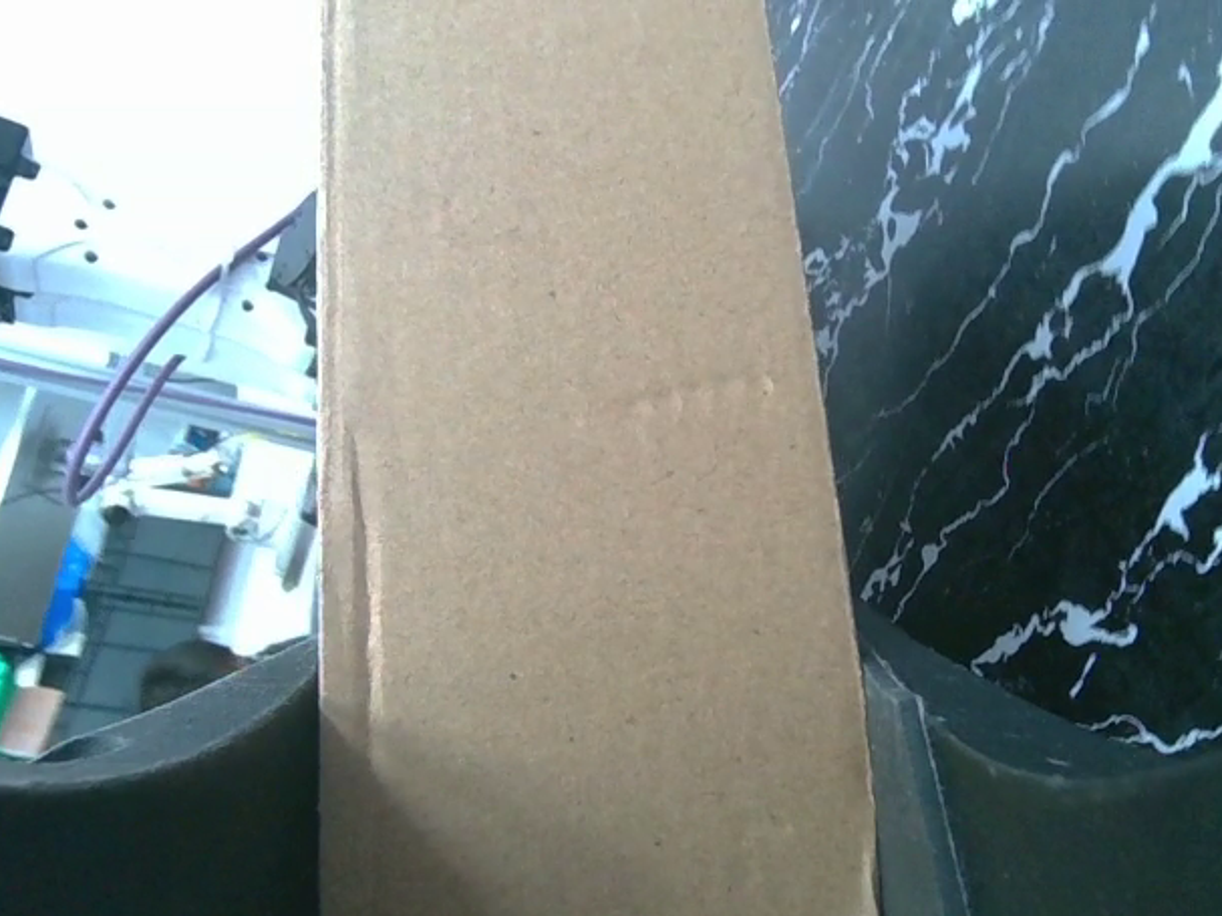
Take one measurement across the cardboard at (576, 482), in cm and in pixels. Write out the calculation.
Physical span: about 5.9 cm
Opposite edges: (322, 484), (830, 482)
Span in the image = sqrt((830 - 322)^2 + (484 - 482)^2) = 508 px
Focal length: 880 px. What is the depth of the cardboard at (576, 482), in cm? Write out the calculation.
Depth = focal length * physical span / span in the image = 880 * 5.9 / 508 = 10.2 cm
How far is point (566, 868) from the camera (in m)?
0.092
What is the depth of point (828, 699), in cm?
9.9
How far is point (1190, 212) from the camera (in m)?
0.212
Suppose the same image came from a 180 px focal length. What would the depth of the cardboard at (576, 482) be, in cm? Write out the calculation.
Depth = focal length * physical span / span in the image = 180 * 5.9 / 508 = 2.1 cm
